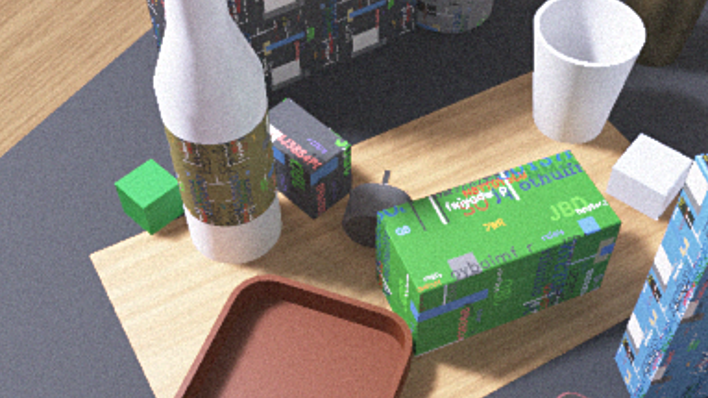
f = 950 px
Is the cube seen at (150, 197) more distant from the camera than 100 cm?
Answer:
no
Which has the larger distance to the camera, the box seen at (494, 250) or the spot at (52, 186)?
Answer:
spot at (52, 186)
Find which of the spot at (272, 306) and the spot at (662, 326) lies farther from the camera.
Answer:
spot at (272, 306)
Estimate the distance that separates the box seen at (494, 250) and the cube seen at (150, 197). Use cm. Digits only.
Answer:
22.7
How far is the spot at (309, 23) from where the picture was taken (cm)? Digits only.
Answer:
68.7
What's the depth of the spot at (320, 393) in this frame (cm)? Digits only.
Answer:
55.5
